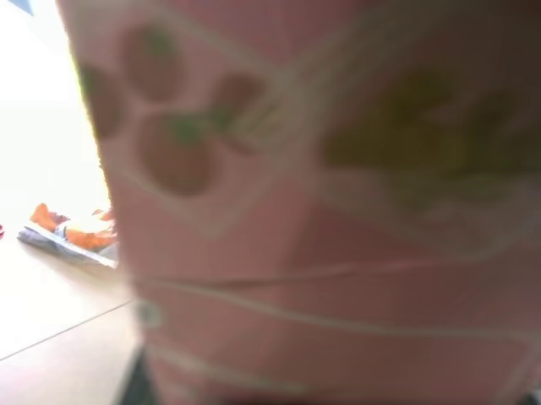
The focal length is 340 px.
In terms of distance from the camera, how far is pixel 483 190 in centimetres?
6.3

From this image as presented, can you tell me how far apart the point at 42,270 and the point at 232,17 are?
21.44 inches

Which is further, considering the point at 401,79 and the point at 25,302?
the point at 25,302

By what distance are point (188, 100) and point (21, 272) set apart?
1.672 ft

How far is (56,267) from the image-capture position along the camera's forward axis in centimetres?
50.6

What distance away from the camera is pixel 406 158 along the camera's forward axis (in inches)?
2.55

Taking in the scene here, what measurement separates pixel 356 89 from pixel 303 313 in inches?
1.77

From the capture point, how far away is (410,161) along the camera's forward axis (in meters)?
0.065

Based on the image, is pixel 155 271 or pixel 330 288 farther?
pixel 155 271

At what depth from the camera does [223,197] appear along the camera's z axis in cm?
8.0

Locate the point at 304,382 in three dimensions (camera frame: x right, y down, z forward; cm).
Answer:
(0.7, 3.5, 6.4)

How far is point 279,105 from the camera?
0.232 feet

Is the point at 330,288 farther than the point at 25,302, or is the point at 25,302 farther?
the point at 25,302

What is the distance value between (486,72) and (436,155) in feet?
0.056

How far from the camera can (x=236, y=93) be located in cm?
7.4

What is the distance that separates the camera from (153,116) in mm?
87

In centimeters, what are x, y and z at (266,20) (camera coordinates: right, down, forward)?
(-0.1, -3.7, 6.7)

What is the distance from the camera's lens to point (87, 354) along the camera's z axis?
0.378 meters

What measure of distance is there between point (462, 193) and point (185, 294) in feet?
0.203

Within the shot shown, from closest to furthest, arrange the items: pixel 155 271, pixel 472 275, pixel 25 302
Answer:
pixel 472 275
pixel 155 271
pixel 25 302

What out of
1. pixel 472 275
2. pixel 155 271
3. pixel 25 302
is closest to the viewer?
pixel 472 275

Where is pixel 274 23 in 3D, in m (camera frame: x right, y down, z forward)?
(0.001, -0.036, 0.066)
